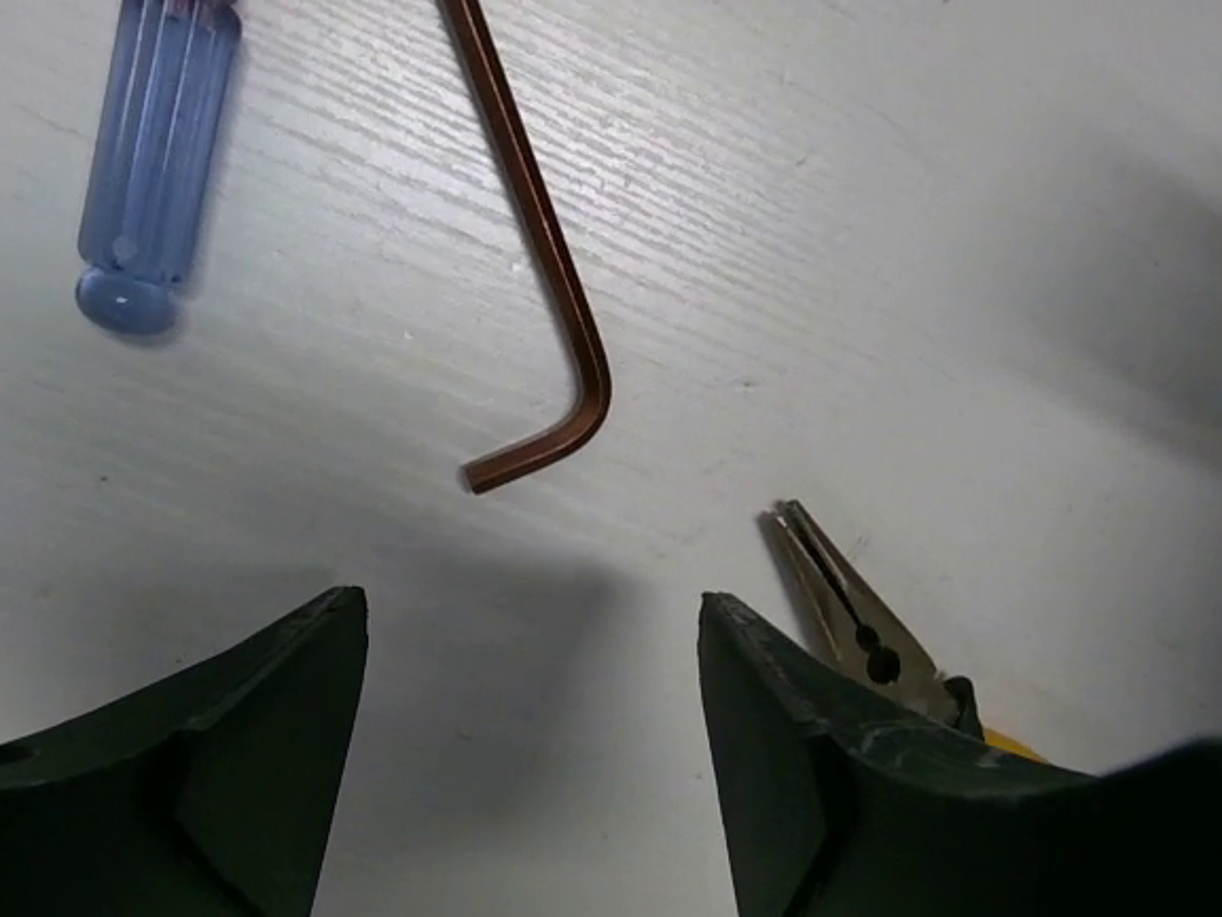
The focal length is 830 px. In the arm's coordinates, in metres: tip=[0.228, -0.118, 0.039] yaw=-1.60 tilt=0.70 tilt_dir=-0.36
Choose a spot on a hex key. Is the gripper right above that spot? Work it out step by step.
Hex key: at (560, 276)
Spot straight below the gripper: (499, 568)
Gap right in the image ≈ 0.011 m
Gap up in the image ≈ 0.058 m
Image right, in the arm's axes = (cos(yaw), sin(yaw)) = (cos(-1.60), sin(-1.60)) = (-0.029, -1.000)
Image up, in the arm's axes = (-sin(yaw), cos(yaw)) = (1.000, -0.029)
Move = gap right × image right + gap up × image up = 0.011 × (-0.029, -1.000) + 0.058 × (1.000, -0.029) = (0.058, -0.013) m
Target = tip + move = (0.228, -0.118) + (0.058, -0.013) = (0.286, -0.131) m
Distance to move = √(0.058² + (-0.013)²) = 0.059 m
Lined up (within 0.02 m)? 0.059 ≥ 0.02, so no
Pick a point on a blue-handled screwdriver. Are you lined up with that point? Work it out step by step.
Blue-handled screwdriver: at (155, 159)
Spot straight below the gripper: (499, 568)
Gap right in the image ≈ -0.057 m
Gap up in the image ≈ 0.076 m
Image right, in the arm's axes = (cos(yaw), sin(yaw)) = (cos(-1.60), sin(-1.60)) = (-0.029, -1.000)
Image up, in the arm's axes = (-sin(yaw), cos(yaw)) = (1.000, -0.029)
Move = gap right × image right + gap up × image up = -0.057 × (-0.029, -1.000) + 0.076 × (1.000, -0.029) = (0.078, 0.055) m
Target = tip + move = (0.228, -0.118) + (0.078, 0.055) = (0.306, -0.063) m
Distance to move = √(0.078² + 0.055²) = 0.095 m
Lined up (within 0.02 m)? 0.095 ≥ 0.02, so no
